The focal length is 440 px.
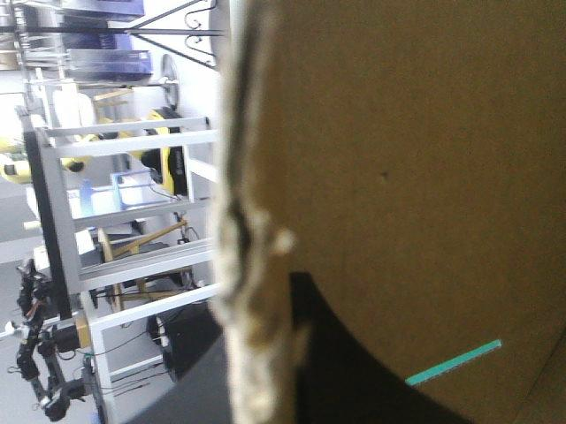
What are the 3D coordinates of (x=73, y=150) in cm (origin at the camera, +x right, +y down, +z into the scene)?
(-79.4, -15.3, 170.4)

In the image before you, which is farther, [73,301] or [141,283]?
[141,283]

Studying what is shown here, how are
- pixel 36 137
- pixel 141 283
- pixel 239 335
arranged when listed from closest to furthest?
pixel 239 335
pixel 36 137
pixel 141 283

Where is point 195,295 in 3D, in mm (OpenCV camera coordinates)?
(-356, 450, 1868)

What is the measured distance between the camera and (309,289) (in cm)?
10.4

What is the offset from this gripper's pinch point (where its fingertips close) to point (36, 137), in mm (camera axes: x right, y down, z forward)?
(-866, -220, 1454)

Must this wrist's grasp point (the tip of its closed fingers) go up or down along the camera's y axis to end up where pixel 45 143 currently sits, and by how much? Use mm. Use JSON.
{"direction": "up", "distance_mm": 205}

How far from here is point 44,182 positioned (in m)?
1.59

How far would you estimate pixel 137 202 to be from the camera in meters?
3.64

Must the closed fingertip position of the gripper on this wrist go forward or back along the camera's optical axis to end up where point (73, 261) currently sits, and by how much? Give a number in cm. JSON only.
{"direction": "forward", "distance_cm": 160.1}

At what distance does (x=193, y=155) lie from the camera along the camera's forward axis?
3103 millimetres

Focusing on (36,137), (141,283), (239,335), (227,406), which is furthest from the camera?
(141,283)

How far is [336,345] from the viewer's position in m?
0.08

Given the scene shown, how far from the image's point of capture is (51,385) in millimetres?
1761

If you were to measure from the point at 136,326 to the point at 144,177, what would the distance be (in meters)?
1.32

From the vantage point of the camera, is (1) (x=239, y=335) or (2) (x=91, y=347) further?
(2) (x=91, y=347)

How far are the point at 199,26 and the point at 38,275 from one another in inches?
63.47

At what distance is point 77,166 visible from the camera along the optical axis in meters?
2.96

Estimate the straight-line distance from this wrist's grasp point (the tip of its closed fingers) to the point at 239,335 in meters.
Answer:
0.04

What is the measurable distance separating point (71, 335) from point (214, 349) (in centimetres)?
190.1

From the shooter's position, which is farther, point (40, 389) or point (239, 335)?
point (40, 389)

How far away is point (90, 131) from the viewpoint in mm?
2612

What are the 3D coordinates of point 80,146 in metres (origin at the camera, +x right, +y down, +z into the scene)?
(-0.779, -0.172, 1.723)

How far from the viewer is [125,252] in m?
3.27

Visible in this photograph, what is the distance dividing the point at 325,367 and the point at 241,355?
0.01m

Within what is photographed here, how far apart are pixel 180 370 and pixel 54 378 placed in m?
0.56

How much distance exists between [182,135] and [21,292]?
3.630 feet
